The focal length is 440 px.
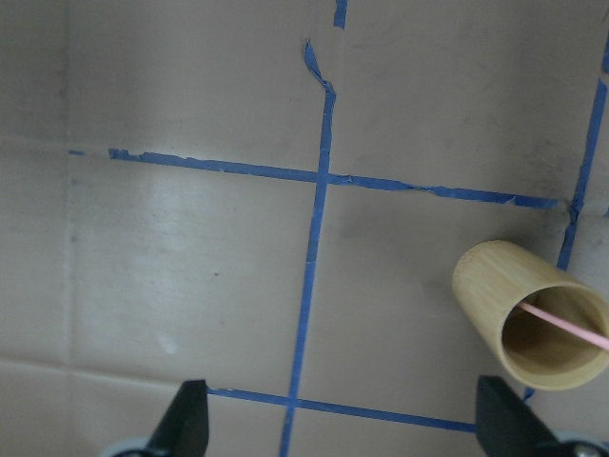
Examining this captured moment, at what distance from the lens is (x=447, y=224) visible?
41.9 centimetres

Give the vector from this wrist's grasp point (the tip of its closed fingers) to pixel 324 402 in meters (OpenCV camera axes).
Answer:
(0.004, 0.126, 0.304)

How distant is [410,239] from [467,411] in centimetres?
19.3

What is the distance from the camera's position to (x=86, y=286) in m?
0.457

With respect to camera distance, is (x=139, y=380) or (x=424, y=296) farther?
(x=139, y=380)

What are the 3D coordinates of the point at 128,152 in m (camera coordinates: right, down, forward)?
(-0.176, -0.071, 0.427)

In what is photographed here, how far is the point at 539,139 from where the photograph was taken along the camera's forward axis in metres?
0.399

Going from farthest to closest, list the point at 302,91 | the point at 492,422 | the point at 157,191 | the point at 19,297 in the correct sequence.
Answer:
1. the point at 19,297
2. the point at 157,191
3. the point at 302,91
4. the point at 492,422

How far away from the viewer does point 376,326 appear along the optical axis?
44.3cm

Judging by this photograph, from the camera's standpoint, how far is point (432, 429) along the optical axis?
460 mm

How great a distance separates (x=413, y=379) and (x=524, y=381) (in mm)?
162

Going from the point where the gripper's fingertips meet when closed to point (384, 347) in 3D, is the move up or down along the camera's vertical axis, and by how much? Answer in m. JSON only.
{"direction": "down", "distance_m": 0.063}

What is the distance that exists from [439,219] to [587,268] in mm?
149

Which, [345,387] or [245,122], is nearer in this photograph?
[245,122]

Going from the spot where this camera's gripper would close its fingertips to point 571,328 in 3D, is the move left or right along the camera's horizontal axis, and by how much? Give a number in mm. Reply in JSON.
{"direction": "right", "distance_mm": 178}

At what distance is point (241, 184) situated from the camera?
425 mm

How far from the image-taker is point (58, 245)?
1.479 ft

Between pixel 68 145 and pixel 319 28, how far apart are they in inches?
10.47

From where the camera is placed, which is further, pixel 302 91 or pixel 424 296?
pixel 424 296

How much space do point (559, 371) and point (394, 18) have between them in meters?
0.316

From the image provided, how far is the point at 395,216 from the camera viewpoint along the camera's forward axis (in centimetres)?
42.1

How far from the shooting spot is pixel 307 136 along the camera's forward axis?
1.353 feet

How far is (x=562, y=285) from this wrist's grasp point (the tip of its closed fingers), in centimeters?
21.2

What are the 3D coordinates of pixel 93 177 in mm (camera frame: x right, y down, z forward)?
(-214, -47, 434)

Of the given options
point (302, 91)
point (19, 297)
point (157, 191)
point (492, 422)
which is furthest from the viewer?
point (19, 297)

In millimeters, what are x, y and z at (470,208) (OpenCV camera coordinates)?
(151, -16, 415)

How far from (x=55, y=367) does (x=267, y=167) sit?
0.323 m
